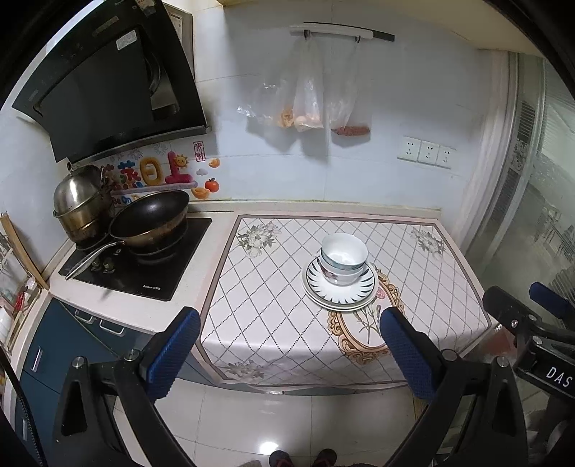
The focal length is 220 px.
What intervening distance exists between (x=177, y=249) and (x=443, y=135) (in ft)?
3.573

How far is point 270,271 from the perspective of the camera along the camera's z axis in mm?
642

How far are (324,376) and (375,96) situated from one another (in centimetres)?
89.4

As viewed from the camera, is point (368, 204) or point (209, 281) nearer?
point (209, 281)

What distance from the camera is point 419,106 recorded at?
0.576 meters

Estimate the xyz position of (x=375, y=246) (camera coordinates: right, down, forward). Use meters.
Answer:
(0.296, 0.009, 0.726)

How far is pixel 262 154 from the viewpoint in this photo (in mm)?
754

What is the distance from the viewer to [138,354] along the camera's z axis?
66 millimetres

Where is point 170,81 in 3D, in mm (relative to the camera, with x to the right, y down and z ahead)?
(-345, -475, 443)

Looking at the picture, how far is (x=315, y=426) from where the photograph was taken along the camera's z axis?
0.855 metres

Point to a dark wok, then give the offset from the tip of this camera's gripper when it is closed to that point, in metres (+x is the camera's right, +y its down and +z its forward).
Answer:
(151, 216), offset (-0.536, -0.143, 0.603)

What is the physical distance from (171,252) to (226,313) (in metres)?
0.313

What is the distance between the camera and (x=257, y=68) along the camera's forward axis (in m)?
0.542

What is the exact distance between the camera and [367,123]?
635 millimetres

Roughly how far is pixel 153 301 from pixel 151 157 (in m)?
0.596

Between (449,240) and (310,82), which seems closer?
(310,82)

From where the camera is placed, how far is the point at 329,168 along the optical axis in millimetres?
779

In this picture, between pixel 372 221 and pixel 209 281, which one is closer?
pixel 209 281

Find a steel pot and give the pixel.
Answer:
[79,205]
